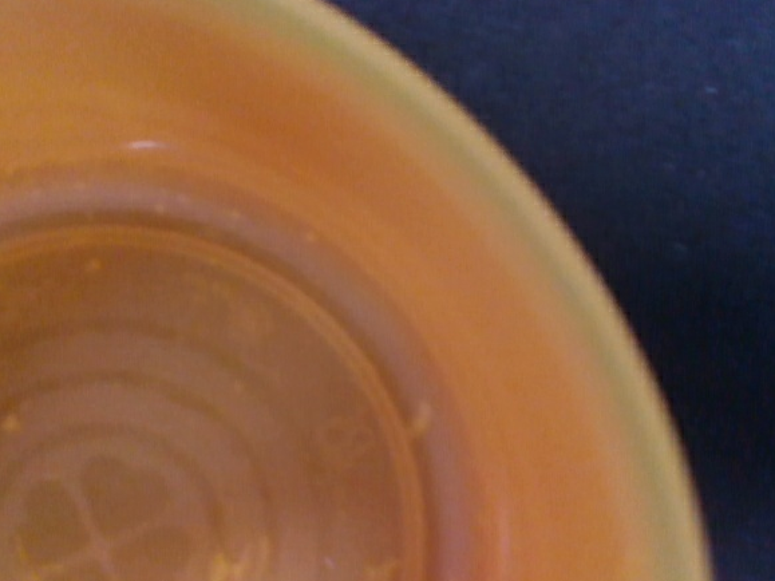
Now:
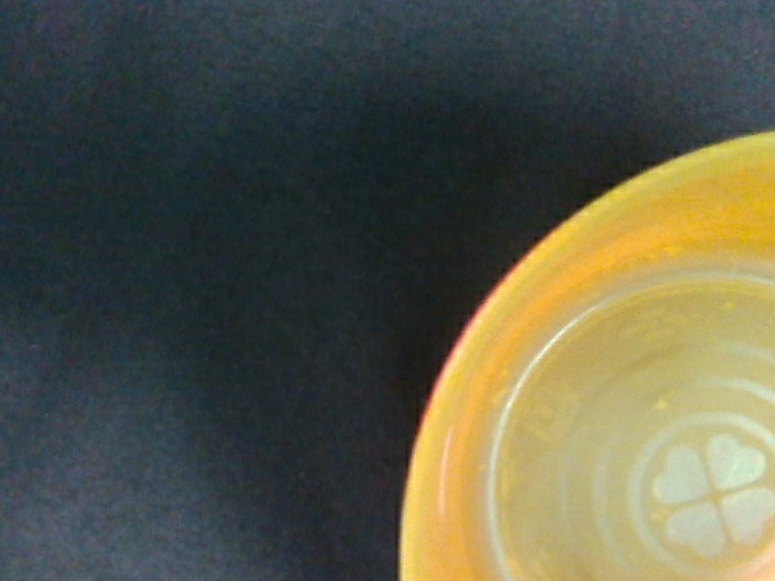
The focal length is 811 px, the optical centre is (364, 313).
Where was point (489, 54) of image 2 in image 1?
out of view
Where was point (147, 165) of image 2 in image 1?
out of view
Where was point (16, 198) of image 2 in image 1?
out of view
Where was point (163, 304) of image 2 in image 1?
out of view
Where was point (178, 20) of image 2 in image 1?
out of view
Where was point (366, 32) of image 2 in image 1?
out of view
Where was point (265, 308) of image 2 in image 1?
out of view
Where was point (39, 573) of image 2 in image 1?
out of view
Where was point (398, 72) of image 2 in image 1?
out of view
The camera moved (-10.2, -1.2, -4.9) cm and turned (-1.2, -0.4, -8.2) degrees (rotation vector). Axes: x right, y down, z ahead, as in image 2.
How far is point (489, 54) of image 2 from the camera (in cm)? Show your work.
In image 1: out of view, so can't triangulate
Estimated depth ~ 16.5 cm
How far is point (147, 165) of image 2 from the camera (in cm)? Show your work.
In image 1: out of view, so can't triangulate
Estimated depth ~ 16.6 cm
